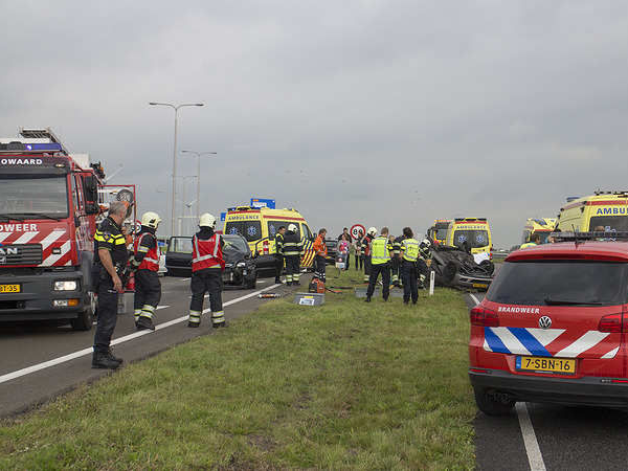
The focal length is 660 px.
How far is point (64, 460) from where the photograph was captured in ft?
14.1

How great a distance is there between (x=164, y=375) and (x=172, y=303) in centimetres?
891

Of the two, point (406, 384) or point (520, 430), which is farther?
point (406, 384)

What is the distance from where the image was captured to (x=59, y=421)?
5214 millimetres

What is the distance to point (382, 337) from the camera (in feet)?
34.3

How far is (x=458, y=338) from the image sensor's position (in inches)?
410

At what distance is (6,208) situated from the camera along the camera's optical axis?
10.0 m

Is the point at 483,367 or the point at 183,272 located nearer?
the point at 483,367

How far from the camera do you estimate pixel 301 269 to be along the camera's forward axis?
28.6 metres

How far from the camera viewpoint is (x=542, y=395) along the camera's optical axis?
526 centimetres

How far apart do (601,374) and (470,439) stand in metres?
1.13

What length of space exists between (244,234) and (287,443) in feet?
67.0

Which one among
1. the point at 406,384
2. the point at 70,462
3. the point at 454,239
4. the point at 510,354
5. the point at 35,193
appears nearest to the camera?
the point at 70,462

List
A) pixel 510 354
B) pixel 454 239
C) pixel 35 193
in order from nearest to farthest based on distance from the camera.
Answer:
pixel 510 354
pixel 35 193
pixel 454 239

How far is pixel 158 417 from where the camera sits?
5.42 metres

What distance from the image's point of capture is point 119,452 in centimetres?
450

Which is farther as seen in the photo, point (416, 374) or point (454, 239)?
point (454, 239)

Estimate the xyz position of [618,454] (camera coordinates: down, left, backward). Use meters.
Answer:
(1.63, -2.26, -4.86)

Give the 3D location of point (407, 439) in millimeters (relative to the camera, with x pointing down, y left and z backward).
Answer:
(1599, -737, -5191)

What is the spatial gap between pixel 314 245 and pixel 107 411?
46.0 feet

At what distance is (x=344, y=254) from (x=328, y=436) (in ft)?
86.0

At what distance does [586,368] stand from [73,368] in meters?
5.50

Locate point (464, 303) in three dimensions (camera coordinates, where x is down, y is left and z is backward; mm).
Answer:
(1707, -3798, -16659)
